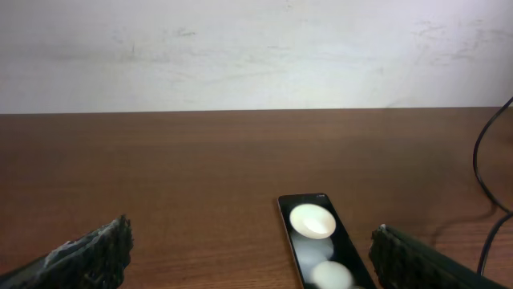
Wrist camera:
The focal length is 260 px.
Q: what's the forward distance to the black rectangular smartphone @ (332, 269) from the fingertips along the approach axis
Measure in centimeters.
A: For the fingertips to be even with the black rectangular smartphone @ (332, 269), the arm must advance 11.4 cm.
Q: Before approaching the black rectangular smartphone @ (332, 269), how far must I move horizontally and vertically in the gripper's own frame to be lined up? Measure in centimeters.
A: The alignment correction needed for the black rectangular smartphone @ (332, 269) in the gripper's frame is 7.9 cm to the right and 16.2 cm down.
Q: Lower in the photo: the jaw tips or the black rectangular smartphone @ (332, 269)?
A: The black rectangular smartphone @ (332, 269) is lower in the photo.
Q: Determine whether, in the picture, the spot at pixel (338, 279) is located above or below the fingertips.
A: In the picture, the spot at pixel (338, 279) is below the fingertips.
